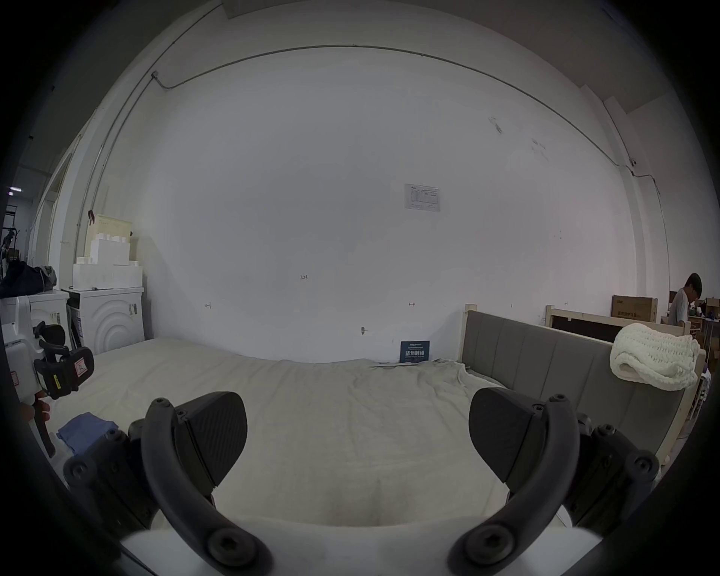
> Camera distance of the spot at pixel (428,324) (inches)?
47.0 inches.
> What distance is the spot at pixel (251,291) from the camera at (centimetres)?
114.0 centimetres.
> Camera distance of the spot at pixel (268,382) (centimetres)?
79.3 centimetres.
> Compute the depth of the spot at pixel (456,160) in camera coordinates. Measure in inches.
46.3 inches.
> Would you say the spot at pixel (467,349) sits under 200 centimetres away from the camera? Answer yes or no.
Yes.
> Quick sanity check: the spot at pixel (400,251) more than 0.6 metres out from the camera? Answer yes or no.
Yes.
